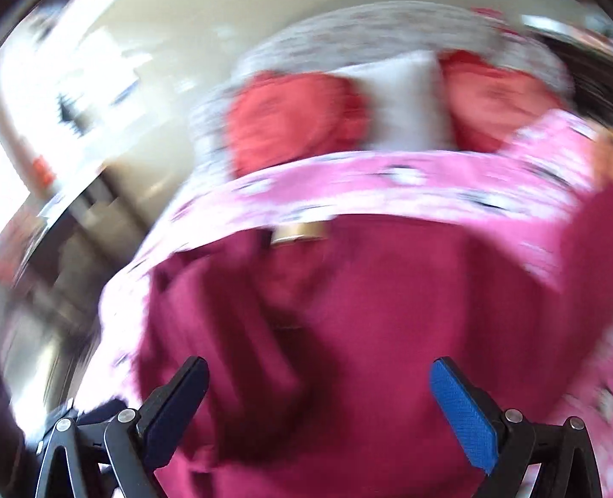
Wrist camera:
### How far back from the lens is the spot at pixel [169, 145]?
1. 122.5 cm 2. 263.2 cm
1

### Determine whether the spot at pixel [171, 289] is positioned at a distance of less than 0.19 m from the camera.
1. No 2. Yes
1

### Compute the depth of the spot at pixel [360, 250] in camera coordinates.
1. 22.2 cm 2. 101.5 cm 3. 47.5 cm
1

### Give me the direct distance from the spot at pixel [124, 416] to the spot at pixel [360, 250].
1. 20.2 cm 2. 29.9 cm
1

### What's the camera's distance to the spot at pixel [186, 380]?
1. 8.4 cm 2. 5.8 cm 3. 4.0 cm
1

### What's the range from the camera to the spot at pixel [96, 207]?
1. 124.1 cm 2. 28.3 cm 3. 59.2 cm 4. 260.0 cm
1

